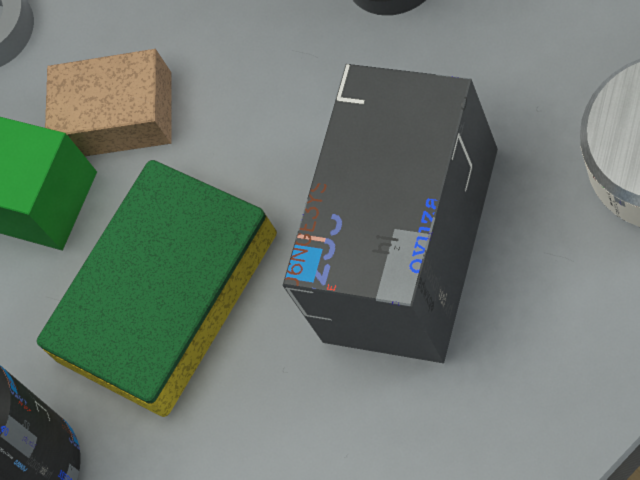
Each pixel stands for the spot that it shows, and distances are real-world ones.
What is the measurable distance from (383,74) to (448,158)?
0.058 m

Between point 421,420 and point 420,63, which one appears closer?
point 421,420

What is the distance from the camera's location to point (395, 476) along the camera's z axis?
912 millimetres

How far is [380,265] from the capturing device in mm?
872

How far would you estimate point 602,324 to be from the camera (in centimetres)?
91.7

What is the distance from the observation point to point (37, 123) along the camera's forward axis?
104.8 centimetres

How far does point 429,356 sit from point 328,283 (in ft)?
0.259

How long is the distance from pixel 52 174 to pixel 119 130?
1.84 inches

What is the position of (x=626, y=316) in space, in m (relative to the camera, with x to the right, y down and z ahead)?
(0.149, 0.037, 0.915)

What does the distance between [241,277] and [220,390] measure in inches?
2.31

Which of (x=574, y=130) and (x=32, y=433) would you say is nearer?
(x=32, y=433)

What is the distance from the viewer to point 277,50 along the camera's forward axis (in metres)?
1.027

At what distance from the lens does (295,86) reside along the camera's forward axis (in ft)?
3.330

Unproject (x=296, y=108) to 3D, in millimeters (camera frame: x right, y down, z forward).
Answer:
(-13, -71, 1009)

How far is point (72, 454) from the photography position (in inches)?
37.05

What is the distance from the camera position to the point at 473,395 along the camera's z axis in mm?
919
